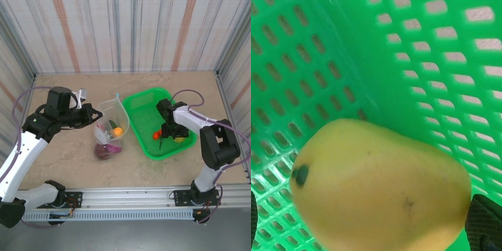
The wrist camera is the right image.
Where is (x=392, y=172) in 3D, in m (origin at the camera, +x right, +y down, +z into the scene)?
(0.005, 0.015, 0.090)

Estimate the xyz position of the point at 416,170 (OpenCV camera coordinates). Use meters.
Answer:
(0.013, 0.015, 0.091)

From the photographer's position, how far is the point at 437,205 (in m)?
0.091

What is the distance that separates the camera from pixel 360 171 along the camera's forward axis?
0.290 ft

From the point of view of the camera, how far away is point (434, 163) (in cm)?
9.6

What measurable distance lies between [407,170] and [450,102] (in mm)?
43

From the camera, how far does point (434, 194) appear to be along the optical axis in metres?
0.091

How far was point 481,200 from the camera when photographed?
89mm

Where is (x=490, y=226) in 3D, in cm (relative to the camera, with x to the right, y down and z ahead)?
(3.4, 3.0, 8.3)

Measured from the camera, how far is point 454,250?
17.4 centimetres

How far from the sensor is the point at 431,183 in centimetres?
9.2

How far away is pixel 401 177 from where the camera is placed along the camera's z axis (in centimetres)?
8.9

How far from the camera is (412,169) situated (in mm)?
91
